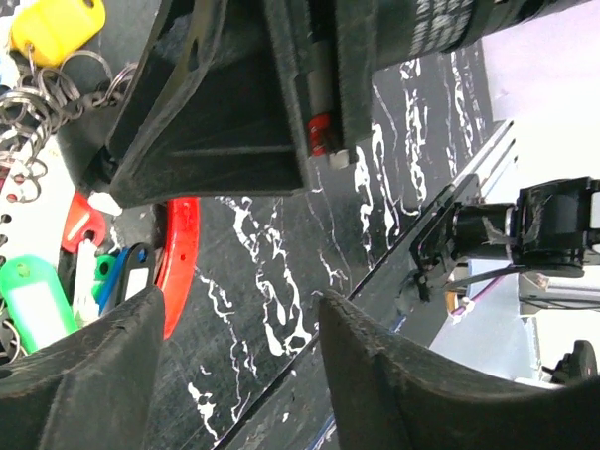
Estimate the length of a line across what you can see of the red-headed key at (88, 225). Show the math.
True size ≈ 1.7 cm
Edges: (67, 220), (105, 230)
Size in the image = √((105 - 67)² + (230 - 220)²) = 39 px
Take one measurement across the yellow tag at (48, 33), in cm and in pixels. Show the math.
True size ≈ 3.3 cm
Edges: (11, 33), (95, 33)
Size in the image = 95 - 11 = 84 px
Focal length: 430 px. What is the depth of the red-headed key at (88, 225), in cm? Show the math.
Depth = focal length × true size / size in the image = 430 × 1.7 / 39 = 18.7 cm
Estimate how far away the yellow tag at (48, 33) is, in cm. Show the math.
Depth = focal length × true size / size in the image = 430 × 3.3 / 84 = 16.9 cm
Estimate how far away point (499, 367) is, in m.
0.643
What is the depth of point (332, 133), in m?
0.148
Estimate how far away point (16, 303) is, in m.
0.157
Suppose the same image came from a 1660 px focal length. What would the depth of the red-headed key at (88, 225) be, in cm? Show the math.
Depth = focal length × true size / size in the image = 1660 × 1.7 / 39 = 72.4 cm
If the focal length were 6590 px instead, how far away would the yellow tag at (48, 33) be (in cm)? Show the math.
Depth = focal length × true size / size in the image = 6590 × 3.3 / 84 = 258.9 cm
